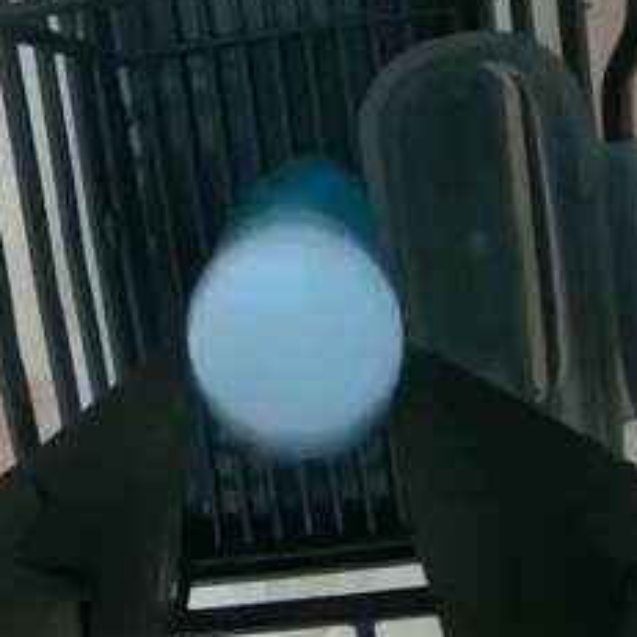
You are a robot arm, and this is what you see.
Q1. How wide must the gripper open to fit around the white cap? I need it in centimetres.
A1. 2.1cm

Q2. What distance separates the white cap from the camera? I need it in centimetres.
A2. 8.8cm

